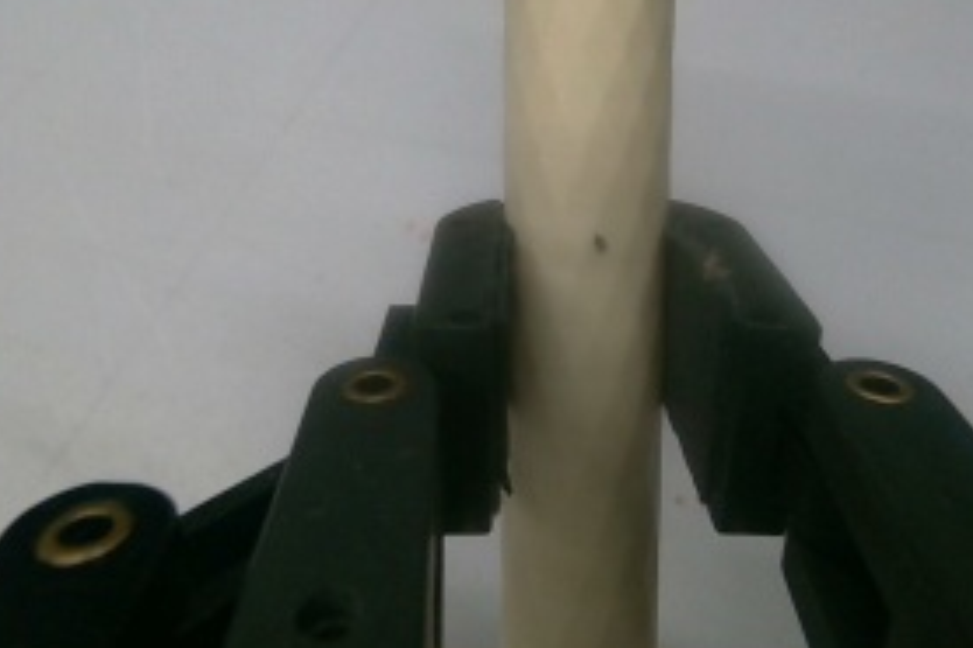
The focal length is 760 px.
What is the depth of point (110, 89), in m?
0.282
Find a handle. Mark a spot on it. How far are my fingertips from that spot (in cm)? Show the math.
Where the fingertips would meet: at (580, 289), depth ≈ 11.2 cm
Handle: at (586, 89), depth ≈ 8.6 cm
Ahead = object depth − fingertip depth = 8.6 − 11.2 = -2.6 cm
Right of the fingertips ≈ -0.1 cm
Down from the fingertips ≈ -2.4 cm
Straight-line distance = √(ahead² + right² + down²) = √((-2.6)² + (-0.1)² + (-2.4)²) = 3.5 cm
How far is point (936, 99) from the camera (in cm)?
22.5
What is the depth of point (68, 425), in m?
0.201
